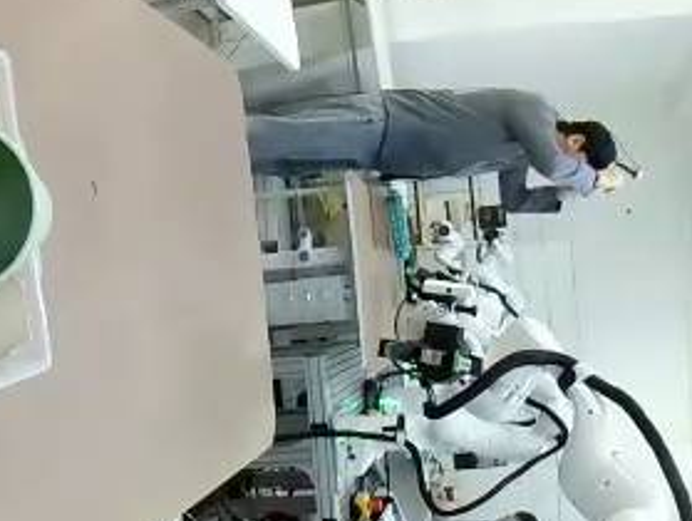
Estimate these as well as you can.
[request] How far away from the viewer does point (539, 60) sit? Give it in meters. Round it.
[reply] 4.48 meters
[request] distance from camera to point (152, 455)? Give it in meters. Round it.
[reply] 0.87 meters
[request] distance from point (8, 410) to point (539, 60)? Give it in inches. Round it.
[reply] 166 inches
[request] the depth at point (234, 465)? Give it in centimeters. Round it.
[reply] 110 centimeters
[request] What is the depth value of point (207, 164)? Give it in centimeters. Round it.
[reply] 113 centimeters
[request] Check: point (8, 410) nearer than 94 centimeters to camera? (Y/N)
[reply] Y
